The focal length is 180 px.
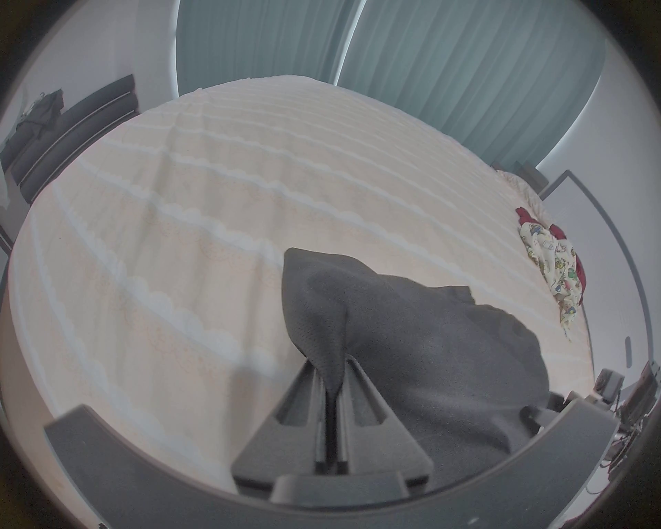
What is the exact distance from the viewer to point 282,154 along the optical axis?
21.5 centimetres

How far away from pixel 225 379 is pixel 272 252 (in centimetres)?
9.6

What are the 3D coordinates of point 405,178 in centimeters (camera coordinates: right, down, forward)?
(12.9, -14.6, 27.2)

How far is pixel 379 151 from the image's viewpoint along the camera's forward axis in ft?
1.000

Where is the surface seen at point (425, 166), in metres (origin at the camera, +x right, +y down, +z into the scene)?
(0.215, -0.221, 0.340)

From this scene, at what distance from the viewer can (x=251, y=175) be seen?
180 mm

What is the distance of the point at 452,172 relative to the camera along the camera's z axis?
1.304 feet

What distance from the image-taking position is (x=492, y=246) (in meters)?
0.256

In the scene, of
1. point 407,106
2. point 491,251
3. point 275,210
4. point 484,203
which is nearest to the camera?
point 275,210

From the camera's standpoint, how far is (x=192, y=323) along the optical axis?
0.097m

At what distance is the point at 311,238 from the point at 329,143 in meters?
0.215

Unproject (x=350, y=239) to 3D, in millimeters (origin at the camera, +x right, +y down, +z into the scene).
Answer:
(19, -24, 168)

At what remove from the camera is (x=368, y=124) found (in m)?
0.398

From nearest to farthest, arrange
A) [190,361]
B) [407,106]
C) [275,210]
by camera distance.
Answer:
[190,361] → [275,210] → [407,106]

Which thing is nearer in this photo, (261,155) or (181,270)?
(181,270)

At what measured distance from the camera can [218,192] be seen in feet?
0.513

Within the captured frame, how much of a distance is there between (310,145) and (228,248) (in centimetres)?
21.5

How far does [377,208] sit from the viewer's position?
0.204 meters

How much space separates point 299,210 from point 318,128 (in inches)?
9.62

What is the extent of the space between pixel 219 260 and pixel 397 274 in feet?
0.508

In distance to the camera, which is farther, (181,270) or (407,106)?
(407,106)

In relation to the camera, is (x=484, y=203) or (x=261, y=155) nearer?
(x=261, y=155)

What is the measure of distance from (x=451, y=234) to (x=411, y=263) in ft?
0.384
